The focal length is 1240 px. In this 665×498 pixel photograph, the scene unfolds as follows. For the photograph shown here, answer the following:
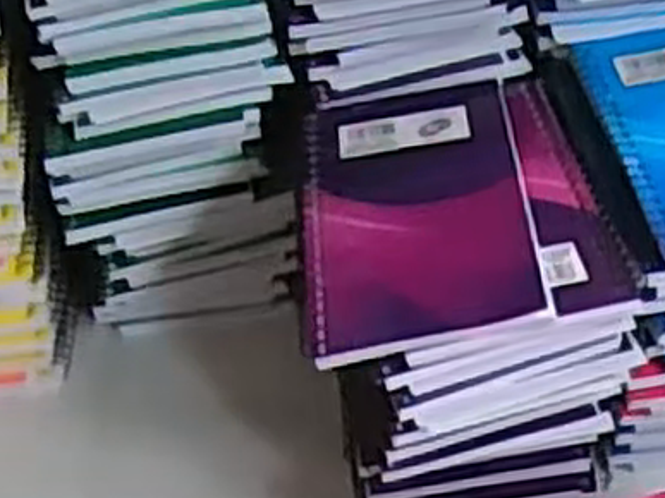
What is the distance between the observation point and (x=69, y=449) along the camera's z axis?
0.532 m

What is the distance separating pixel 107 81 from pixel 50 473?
162mm

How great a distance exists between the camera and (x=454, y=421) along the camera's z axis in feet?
1.380

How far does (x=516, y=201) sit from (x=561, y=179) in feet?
0.082

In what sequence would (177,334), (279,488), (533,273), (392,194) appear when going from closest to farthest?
(533,273) → (392,194) → (279,488) → (177,334)

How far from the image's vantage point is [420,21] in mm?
494

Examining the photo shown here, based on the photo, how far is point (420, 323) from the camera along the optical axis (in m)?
0.407

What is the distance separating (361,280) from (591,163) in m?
0.106

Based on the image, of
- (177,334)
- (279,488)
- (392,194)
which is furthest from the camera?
(177,334)

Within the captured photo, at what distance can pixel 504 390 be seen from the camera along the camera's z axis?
1.372ft

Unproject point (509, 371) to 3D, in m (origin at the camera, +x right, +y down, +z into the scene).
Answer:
(0.059, 0.041, 0.415)

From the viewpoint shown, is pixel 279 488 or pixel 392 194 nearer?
pixel 392 194

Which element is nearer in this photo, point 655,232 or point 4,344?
point 655,232

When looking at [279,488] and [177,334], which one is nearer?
[279,488]

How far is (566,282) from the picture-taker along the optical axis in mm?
416

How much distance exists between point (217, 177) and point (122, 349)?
98 mm

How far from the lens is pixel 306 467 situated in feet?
1.696

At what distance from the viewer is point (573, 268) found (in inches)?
16.57

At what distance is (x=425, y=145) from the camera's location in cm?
47.4

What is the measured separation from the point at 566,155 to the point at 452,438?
4.67 inches

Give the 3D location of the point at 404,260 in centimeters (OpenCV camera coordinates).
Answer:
(2.5, 0.4, 43.1)

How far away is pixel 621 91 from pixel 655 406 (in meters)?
0.123

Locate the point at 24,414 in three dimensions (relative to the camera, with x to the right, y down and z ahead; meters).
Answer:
(-0.131, 0.071, 0.551)
